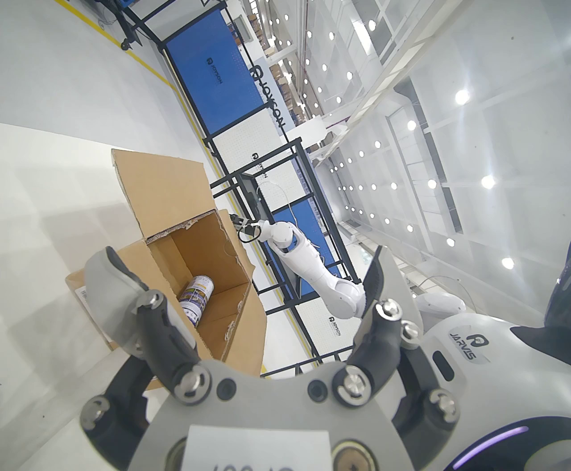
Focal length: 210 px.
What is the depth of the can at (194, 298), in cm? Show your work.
Physical size ≈ 6.0 cm
Edges: (183, 293), (206, 303)
Size in the image = √((206 − 183)² + (303 − 293)²) = 25 px
Distance = focal length × physical size / size in the image = 210 × 6.0 / 25 = 50.4 cm
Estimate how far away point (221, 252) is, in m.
0.60
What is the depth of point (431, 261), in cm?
543.7
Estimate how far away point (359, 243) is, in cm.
619.3
